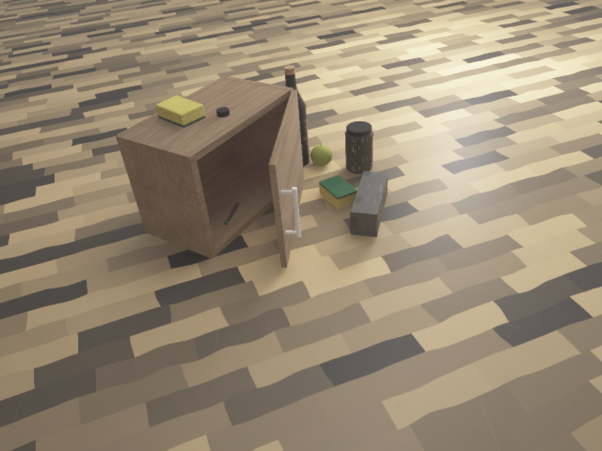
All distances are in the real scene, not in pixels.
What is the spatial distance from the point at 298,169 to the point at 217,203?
243mm

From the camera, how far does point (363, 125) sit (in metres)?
1.505

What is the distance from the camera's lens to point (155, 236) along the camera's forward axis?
138.0 centimetres

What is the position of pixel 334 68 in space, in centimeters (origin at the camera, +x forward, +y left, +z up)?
(226.4, -14.4, 67.8)

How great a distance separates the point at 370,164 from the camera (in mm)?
1547

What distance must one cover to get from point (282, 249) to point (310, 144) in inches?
24.32

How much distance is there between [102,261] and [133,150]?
0.975 ft

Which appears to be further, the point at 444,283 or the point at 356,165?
the point at 356,165

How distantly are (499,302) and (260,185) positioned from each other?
0.726 meters

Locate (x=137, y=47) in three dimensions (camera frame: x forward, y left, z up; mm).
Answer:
(2696, 836, 913)

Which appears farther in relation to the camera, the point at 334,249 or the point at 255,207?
the point at 255,207

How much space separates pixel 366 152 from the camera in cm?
151.2

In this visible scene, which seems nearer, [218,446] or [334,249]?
[218,446]

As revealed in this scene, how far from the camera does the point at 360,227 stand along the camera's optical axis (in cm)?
130.6

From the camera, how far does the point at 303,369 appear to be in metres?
1.004

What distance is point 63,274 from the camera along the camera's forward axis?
50.43 inches

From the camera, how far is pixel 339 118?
73.36 inches
